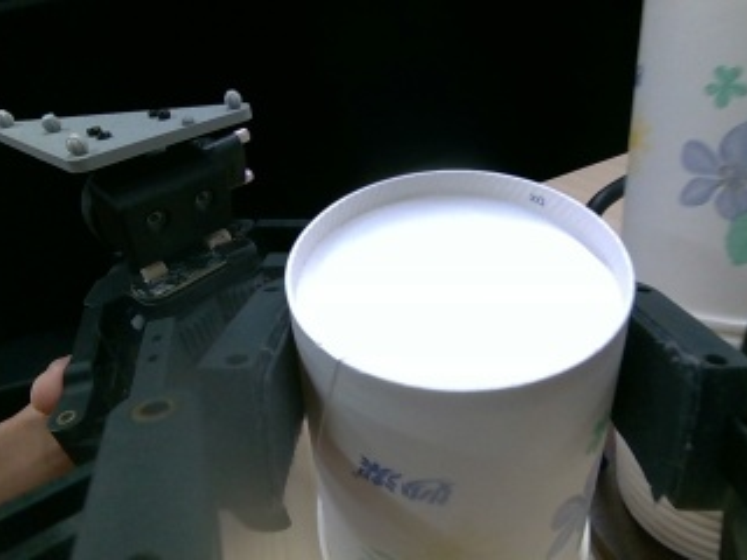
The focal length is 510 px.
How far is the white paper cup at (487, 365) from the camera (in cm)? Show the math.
Real size: about 4.7 cm
Endpoints: (304, 365), (617, 365)
Size in pixels = 617 - 304 = 313 px
Distance = focal length * real size / size in pixels = 510 * 4.7 / 313 = 7.7 cm
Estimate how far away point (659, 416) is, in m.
0.08
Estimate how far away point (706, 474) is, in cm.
7.4
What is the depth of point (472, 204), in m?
0.10
